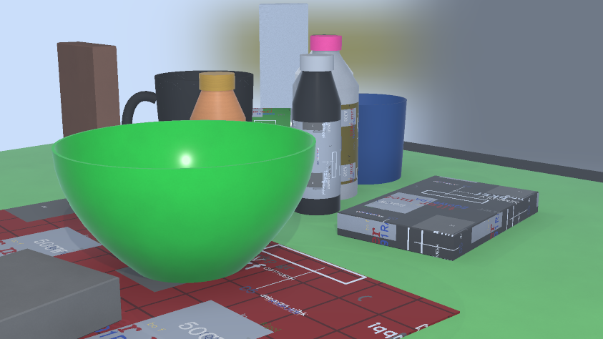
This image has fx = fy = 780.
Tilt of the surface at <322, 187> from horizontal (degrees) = 90 deg
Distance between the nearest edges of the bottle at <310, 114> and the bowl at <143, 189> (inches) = 2.5in
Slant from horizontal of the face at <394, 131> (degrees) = 87 deg
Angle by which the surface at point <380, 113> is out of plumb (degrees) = 3 deg
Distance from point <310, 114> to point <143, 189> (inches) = 9.4in
